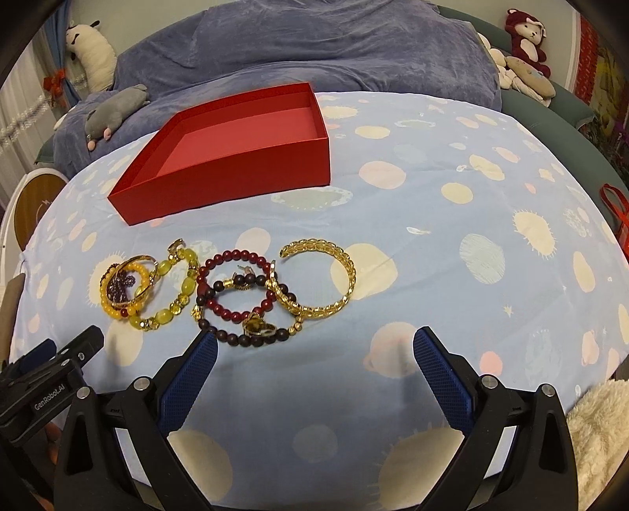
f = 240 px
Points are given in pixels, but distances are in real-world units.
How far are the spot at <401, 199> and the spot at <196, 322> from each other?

Just about 19.8 centimetres.

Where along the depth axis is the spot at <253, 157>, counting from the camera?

18.8 centimetres.

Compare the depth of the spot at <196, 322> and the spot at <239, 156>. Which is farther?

I think the spot at <239, 156>.

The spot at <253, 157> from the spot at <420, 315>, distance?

About 17.7 centimetres apart.

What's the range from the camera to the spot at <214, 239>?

It's roughly 19.7 centimetres from the lens.

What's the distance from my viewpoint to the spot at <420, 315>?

It's 14.5 centimetres away.

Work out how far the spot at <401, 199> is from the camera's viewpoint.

20.7 centimetres or so.

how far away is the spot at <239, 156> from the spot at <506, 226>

Close to 25.5 centimetres.

